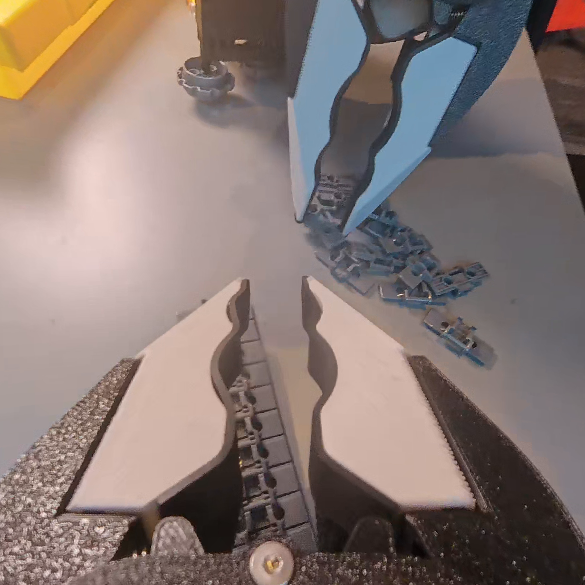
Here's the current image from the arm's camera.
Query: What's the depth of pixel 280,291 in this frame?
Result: Roughly 21.0 centimeters.
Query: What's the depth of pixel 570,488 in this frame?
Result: Roughly 17.2 centimeters.
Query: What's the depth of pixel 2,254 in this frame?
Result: Roughly 20.0 centimeters.
